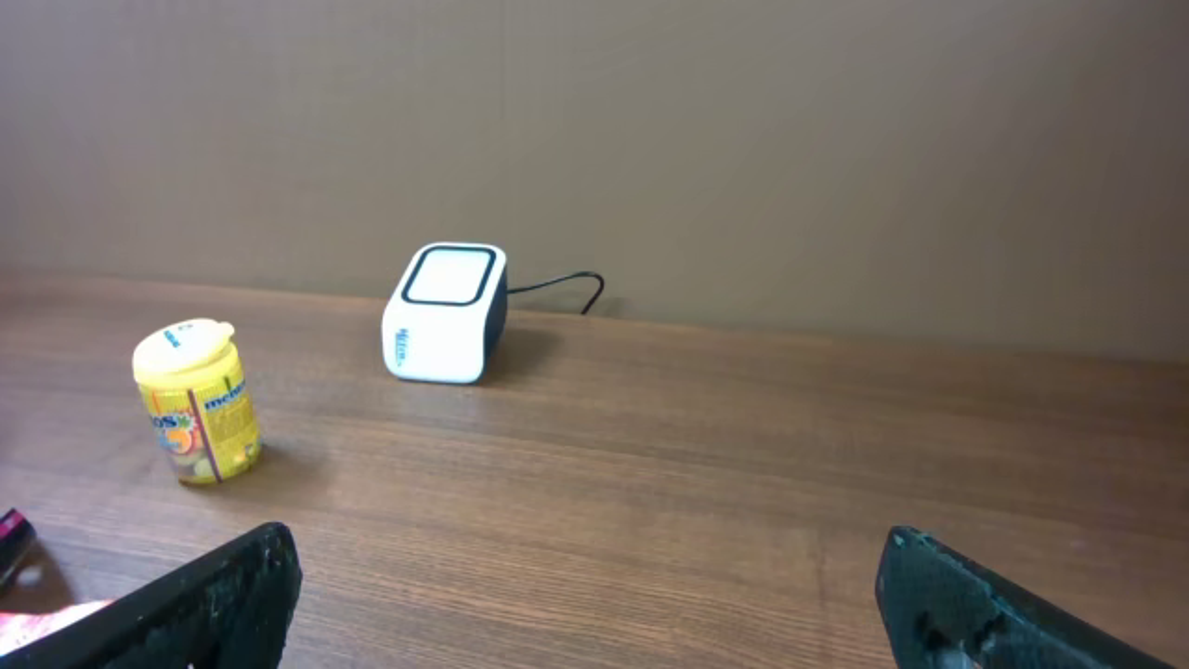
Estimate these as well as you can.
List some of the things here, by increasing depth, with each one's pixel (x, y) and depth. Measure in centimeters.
- yellow plastic jar: [190, 378]; 36.4 cm
- white box-shaped device: [446, 314]; 50.6 cm

